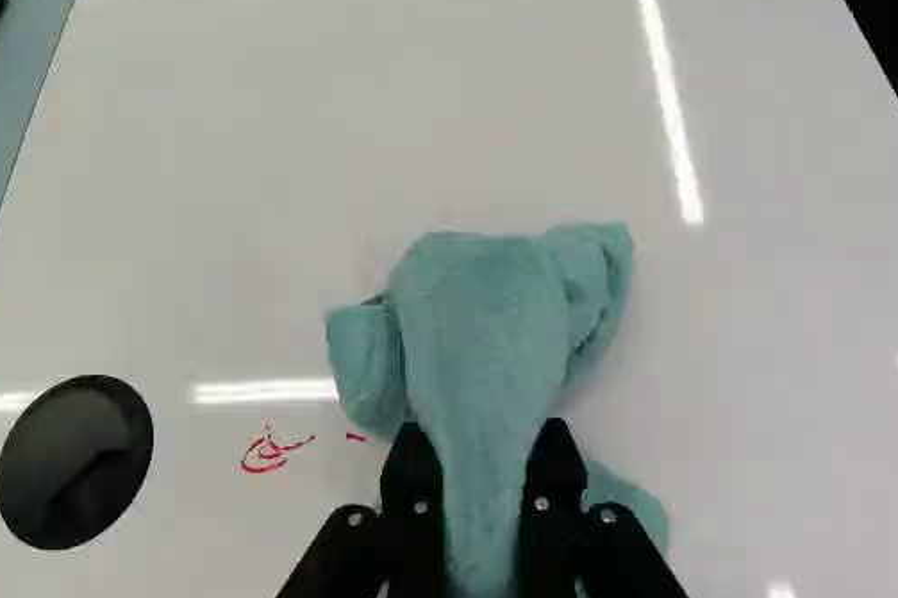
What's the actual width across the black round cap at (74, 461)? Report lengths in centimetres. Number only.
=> 9.1
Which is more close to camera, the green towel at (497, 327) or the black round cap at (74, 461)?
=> green towel
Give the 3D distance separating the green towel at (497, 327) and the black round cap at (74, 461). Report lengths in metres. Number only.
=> 0.246
